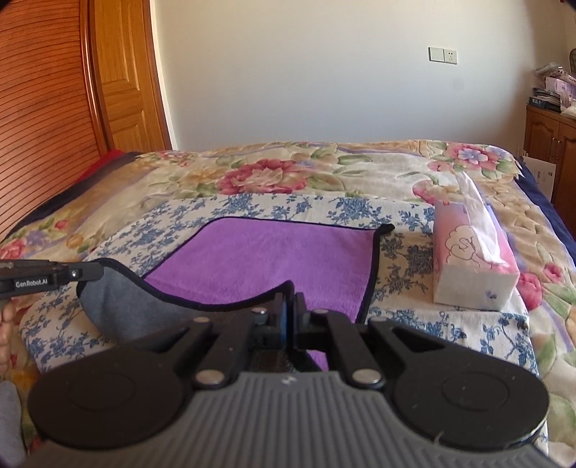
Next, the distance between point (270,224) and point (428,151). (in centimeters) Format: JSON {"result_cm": 58.5}
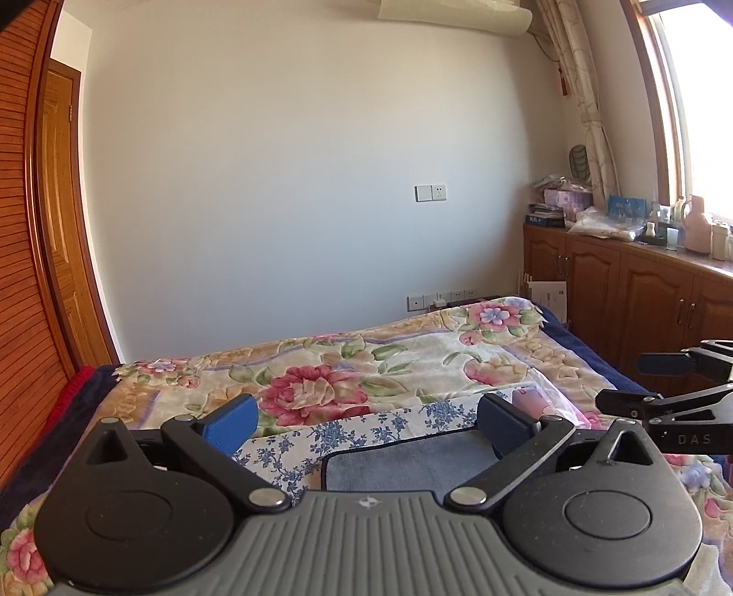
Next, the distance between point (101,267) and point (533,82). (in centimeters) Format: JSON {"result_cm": 277.4}
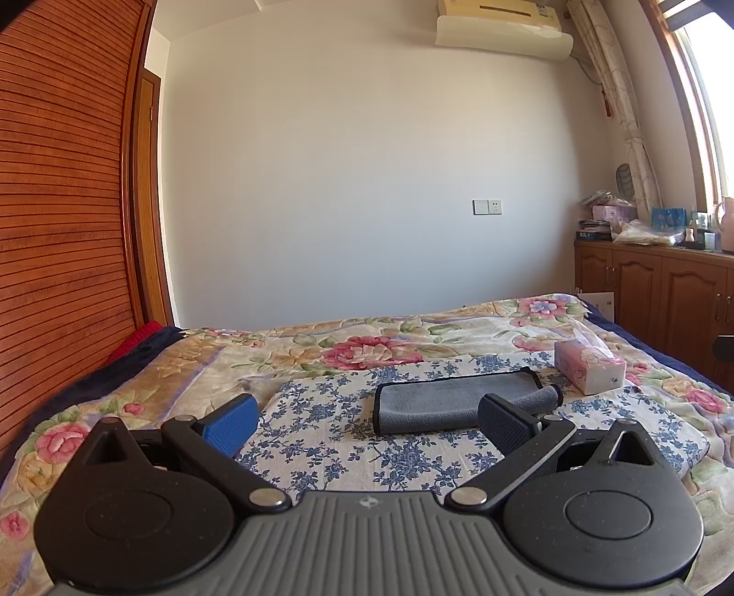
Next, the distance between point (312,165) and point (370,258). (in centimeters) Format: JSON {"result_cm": 61.2}
